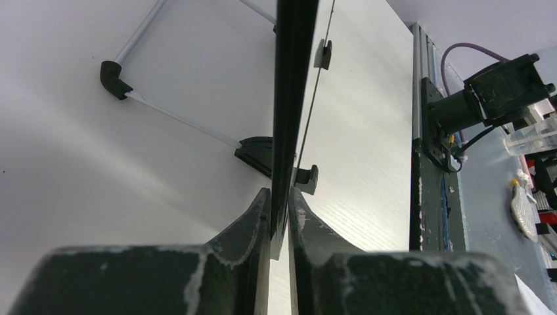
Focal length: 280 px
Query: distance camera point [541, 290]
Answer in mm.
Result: 563mm
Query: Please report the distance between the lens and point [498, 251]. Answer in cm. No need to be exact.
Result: 49cm
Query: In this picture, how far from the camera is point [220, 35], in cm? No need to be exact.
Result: 25cm
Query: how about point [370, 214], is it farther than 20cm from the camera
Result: yes
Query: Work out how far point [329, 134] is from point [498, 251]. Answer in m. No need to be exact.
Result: 0.42m
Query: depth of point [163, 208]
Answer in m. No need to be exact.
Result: 0.17m
